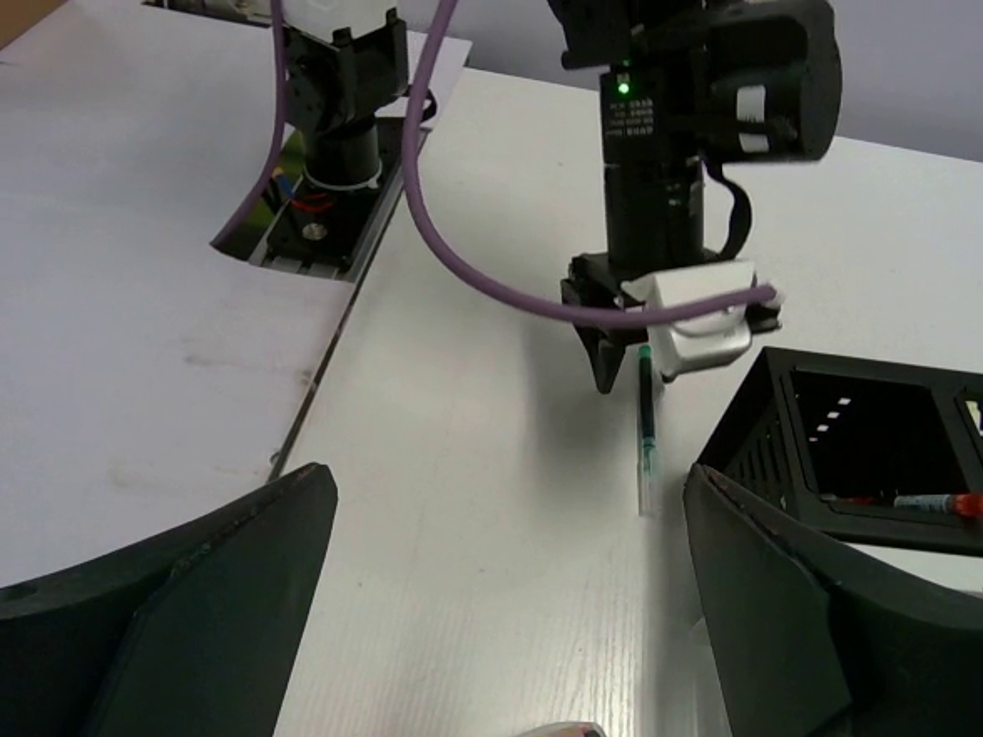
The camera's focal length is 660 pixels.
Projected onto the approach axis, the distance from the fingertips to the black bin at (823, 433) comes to fifteen centimetres.
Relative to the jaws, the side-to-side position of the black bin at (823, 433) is seventeen centimetres to the right.
